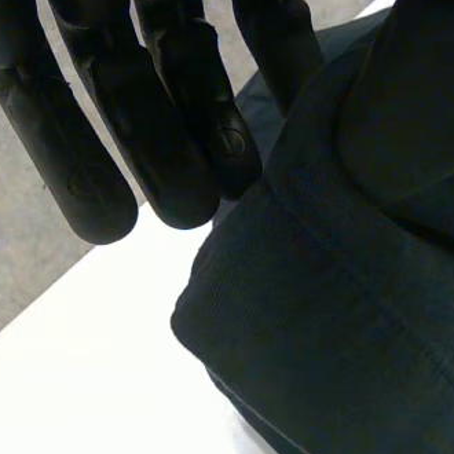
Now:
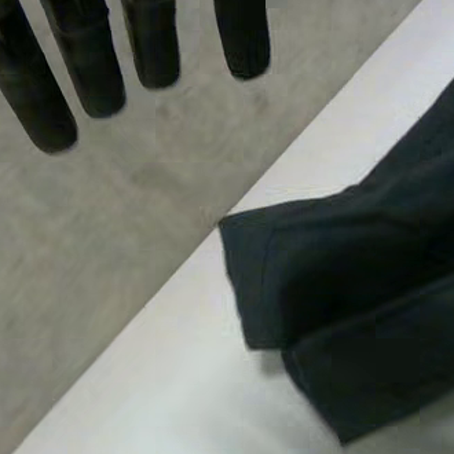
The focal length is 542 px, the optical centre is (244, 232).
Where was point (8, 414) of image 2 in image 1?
[39, 262]
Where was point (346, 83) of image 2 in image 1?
out of view
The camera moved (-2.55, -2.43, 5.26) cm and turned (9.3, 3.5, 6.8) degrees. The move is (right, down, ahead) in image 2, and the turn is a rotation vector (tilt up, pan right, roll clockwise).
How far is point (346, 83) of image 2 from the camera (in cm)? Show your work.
Same point in image 1: out of view, so can't triangulate
Estimated depth ≈ 79.2 cm
